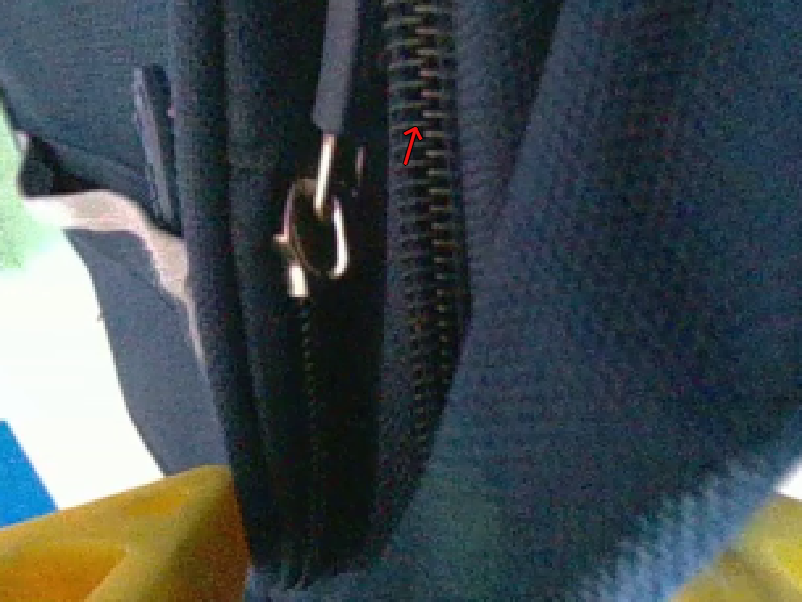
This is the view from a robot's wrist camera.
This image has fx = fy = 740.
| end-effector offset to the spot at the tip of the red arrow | left 0 cm, up 5 cm and forward 0 cm |
